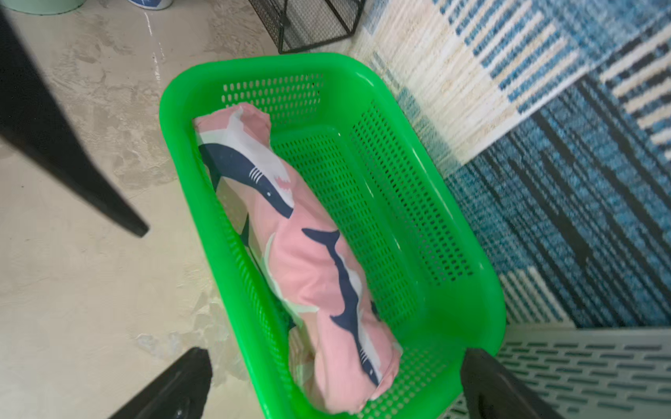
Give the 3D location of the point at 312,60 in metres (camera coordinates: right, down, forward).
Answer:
(-0.029, -0.177, 0.343)

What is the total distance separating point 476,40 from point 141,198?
0.40 metres

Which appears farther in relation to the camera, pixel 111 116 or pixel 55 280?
pixel 111 116

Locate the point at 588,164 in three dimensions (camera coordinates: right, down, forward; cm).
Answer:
(23.7, -3.9, 24.8)

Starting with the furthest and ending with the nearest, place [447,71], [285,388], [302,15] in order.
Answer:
[302,15] > [447,71] > [285,388]

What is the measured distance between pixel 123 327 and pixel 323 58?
1.174 feet

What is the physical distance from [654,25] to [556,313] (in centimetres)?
27.6

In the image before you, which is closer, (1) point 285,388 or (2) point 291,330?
(1) point 285,388

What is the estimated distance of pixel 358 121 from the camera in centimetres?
40.2

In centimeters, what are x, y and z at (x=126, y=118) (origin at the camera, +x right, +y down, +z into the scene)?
(-25.8, -10.5, 33.5)

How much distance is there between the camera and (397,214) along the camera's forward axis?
384mm

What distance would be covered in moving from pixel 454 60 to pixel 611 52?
5.33 inches

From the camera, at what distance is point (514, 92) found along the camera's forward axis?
0.28m

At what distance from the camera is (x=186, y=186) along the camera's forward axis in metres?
0.23

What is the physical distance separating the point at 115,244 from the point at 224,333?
0.14 m

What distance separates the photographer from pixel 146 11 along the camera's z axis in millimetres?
404

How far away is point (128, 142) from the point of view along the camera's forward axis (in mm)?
325

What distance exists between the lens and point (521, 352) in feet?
1.06

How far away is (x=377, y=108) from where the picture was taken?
0.37 m

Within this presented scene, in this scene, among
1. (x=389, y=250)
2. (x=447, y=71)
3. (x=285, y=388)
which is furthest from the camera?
(x=389, y=250)

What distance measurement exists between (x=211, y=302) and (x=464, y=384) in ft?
0.88

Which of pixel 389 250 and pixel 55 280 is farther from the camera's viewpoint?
pixel 389 250

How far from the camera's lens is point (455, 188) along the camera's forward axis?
14.64 inches
